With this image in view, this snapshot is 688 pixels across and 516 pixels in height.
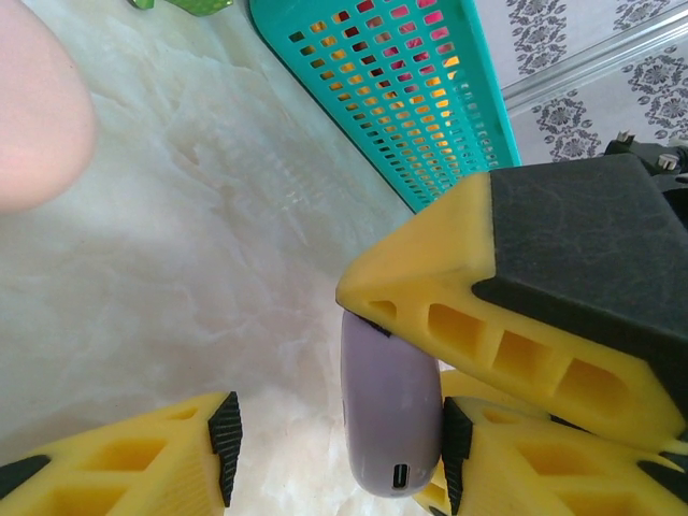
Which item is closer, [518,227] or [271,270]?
[518,227]

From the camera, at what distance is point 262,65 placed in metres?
0.226

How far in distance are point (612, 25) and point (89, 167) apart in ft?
2.468

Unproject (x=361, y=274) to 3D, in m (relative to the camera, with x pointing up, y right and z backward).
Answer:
(-0.003, 0.005, -0.090)

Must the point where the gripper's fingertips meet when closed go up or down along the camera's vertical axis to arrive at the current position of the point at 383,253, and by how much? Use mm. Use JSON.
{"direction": "up", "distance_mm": 36}

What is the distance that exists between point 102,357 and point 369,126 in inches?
9.68

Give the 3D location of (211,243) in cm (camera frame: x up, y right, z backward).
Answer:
(0.6, -4.2, -14.2)

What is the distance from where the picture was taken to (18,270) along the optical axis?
87 mm

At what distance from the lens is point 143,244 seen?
0.384 feet

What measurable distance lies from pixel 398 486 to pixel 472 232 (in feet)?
0.181

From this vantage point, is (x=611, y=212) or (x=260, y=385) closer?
(x=611, y=212)

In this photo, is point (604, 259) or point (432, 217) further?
point (432, 217)

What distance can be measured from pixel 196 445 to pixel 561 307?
0.062 meters

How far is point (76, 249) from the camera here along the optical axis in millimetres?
99

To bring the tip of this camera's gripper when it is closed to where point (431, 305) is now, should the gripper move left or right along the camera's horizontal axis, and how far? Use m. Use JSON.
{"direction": "right", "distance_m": 0.017}

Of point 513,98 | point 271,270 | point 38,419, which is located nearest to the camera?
point 38,419

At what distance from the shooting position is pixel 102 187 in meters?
0.111

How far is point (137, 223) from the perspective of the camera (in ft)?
0.386

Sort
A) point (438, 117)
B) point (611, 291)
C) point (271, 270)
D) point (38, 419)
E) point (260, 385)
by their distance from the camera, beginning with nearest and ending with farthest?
point (611, 291), point (38, 419), point (260, 385), point (271, 270), point (438, 117)

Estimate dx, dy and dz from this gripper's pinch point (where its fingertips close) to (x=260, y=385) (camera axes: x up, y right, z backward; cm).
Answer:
(-0.7, -2.6, -4.7)

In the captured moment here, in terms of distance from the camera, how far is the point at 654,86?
620mm

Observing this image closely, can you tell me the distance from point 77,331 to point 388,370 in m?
0.069

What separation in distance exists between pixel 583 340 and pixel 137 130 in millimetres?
130

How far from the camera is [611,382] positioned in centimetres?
6.7

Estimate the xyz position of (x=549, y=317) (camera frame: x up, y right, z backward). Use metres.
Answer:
(-0.008, 0.032, -0.063)

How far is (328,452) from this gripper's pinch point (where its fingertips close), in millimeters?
80

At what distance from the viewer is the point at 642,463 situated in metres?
0.067
